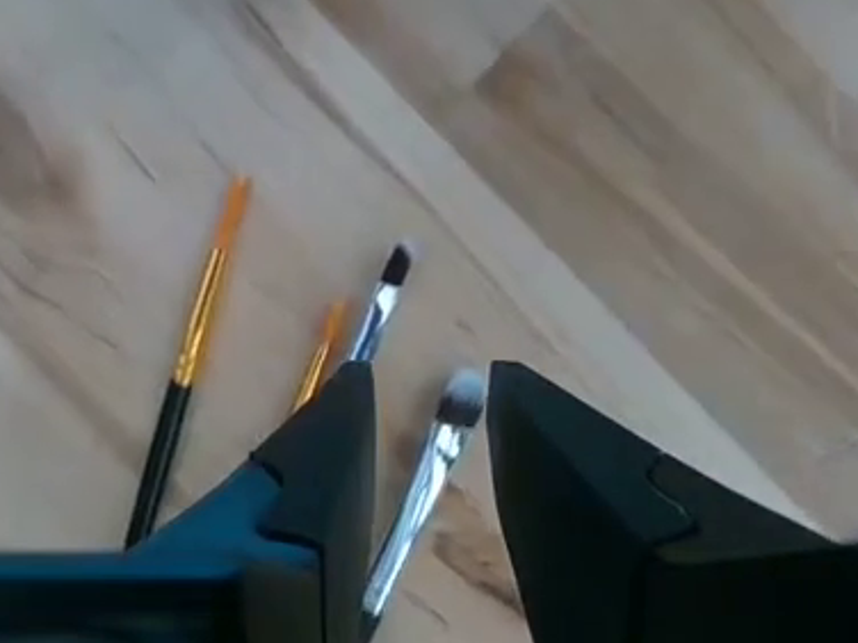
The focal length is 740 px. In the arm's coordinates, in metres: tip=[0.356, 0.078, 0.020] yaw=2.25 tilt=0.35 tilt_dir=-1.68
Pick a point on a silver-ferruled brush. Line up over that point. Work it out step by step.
Silver-ferruled brush: at (423, 477)
Going straight down, the gripper lands at: (469, 340)
Error right in the image ≈ -0.008 m
Error up in the image ≈ -0.027 m
Image right, in the arm's axes = (cos(yaw), sin(yaw)) = (cos(2.25), sin(2.25)) = (-0.628, 0.778)
Image up, in the arm's axes = (-sin(yaw), cos(yaw)) = (-0.778, -0.628)
Move = error right × image right + error up × image up = -0.008 × (-0.628, 0.778) + (-0.027) × (-0.778, -0.628) = (0.026, 0.011) m
Goal = tip + move = (0.356, 0.078) + (0.026, 0.011) = (0.382, 0.089) m
Distance to move = √(0.026² + 0.011²) = 0.028 m
Already lined up (within 0.02 m)? 0.028 ≥ 0.02, so no
